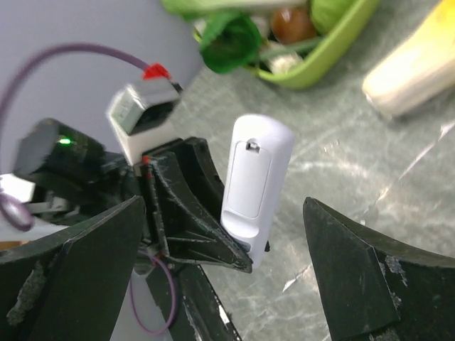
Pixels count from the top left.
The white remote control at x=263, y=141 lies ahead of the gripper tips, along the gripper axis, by 53 mm.
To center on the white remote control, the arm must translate right.
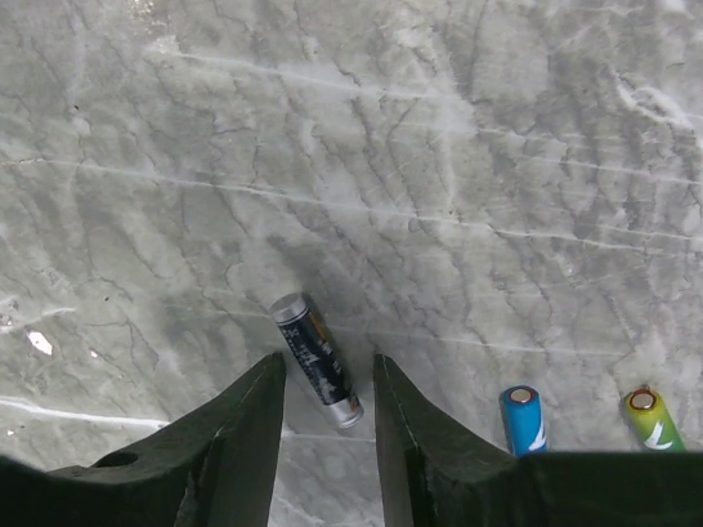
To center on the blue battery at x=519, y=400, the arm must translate right.
